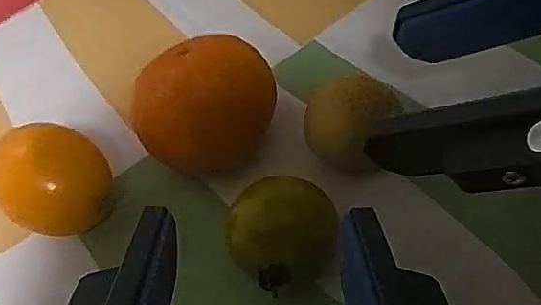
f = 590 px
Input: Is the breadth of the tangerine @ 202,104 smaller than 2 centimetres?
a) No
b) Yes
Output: a
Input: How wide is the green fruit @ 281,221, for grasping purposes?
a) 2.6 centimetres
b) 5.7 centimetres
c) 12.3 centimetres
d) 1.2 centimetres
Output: a
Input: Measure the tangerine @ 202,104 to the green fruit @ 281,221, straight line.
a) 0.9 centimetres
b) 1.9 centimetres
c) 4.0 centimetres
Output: c
